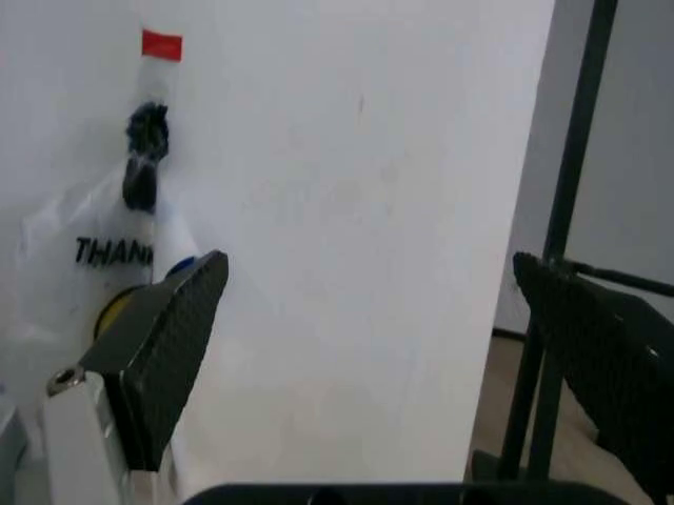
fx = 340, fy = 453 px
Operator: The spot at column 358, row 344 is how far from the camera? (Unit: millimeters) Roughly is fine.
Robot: The spot at column 358, row 344 lies at roughly 489mm from the camera.
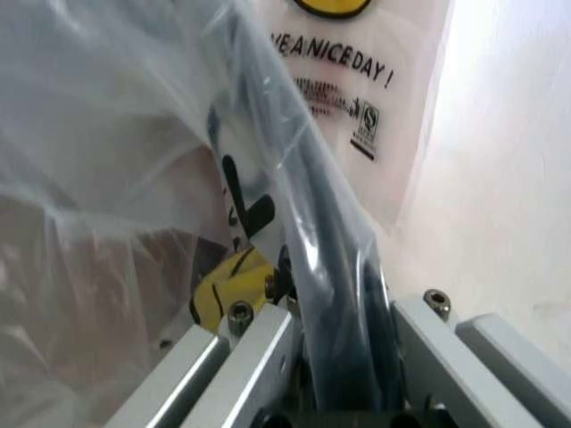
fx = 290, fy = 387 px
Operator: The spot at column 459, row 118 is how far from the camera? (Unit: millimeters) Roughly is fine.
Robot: The spot at column 459, row 118 lies at roughly 318mm from the camera.
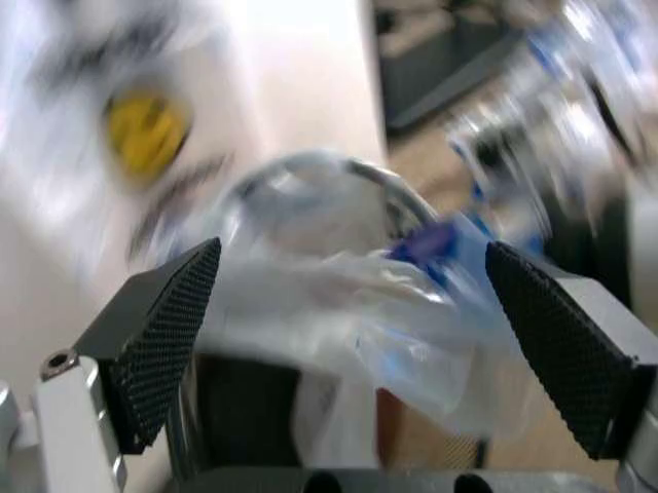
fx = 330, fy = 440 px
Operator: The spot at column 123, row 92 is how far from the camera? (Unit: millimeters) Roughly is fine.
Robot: The spot at column 123, row 92 lies at roughly 394mm from the camera.
